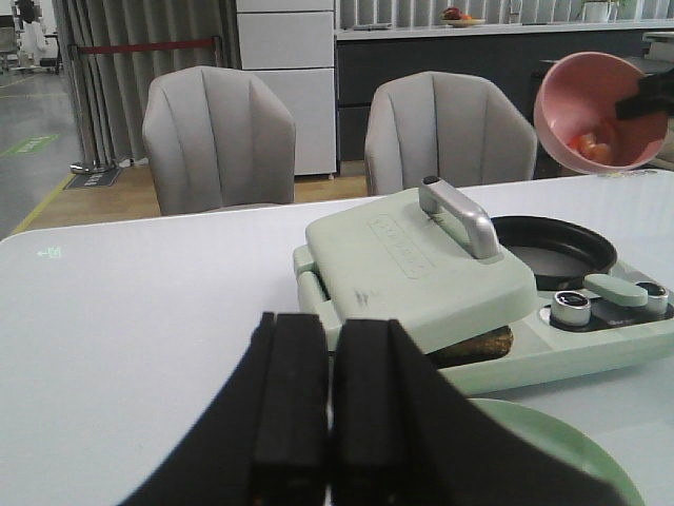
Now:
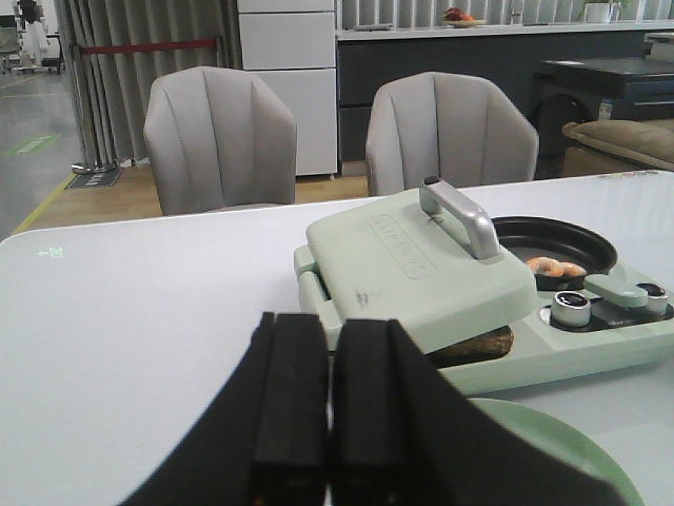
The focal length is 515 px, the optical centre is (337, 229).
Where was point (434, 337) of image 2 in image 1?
[434, 337]
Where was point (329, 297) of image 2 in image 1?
[328, 297]
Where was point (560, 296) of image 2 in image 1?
[560, 296]
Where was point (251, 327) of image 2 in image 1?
[250, 327]
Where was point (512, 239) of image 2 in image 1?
[511, 239]
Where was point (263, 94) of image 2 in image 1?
[262, 94]
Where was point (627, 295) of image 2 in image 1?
[627, 295]
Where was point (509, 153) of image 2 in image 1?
[508, 152]
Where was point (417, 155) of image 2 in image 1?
[416, 154]
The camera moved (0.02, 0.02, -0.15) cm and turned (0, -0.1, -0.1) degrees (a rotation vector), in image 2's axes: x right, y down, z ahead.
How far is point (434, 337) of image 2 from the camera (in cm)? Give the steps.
In image 1: (434, 337)
Lens distortion: small
Without the rotation = (434, 337) rotated by (0, 0.1, 0.1) degrees = (435, 337)
Disparity in x = 435 − 434 = 1 px, too small to triangulate
Estimated depth ≈ 41.3 cm
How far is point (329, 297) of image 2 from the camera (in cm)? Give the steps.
In image 1: (328, 297)
Lens distortion: small
Without the rotation = (328, 297) rotated by (0, 0.1, 0.1) degrees = (329, 297)
Disparity in x = 329 − 329 = 0 px, too small to triangulate
Estimated depth ≈ 50.7 cm
